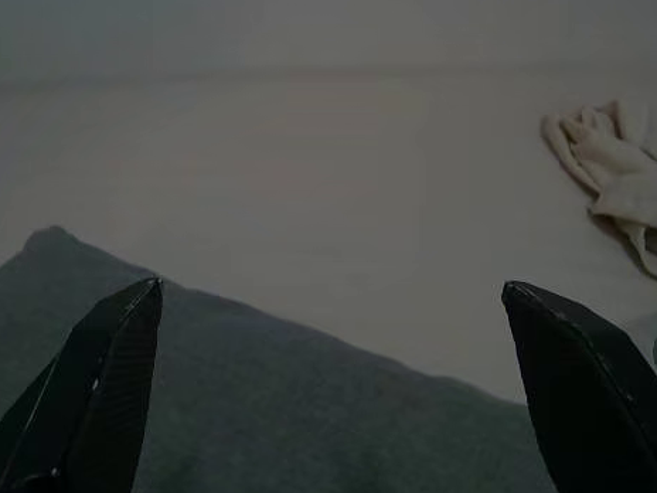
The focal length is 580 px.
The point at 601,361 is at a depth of 0.085 m.
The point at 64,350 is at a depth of 0.082 m.
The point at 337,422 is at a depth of 0.293 m.
